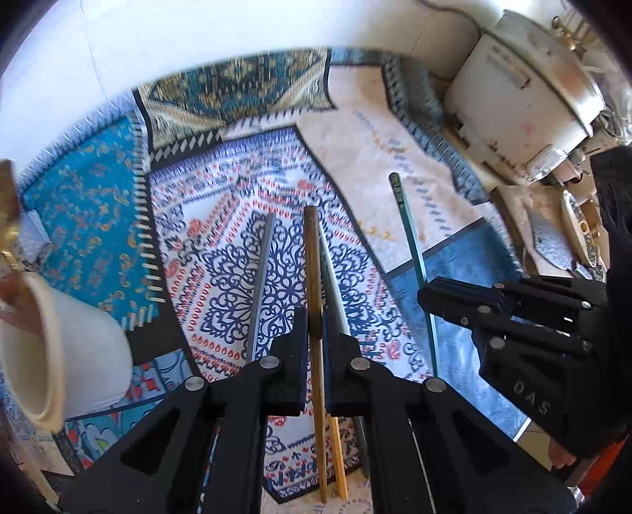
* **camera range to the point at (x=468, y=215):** 0.252 m
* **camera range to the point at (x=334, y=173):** 0.234 m
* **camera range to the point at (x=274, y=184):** 0.217 m
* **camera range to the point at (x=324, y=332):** 0.103 m
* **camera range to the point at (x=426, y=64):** 0.292 m
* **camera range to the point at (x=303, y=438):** 0.145 m
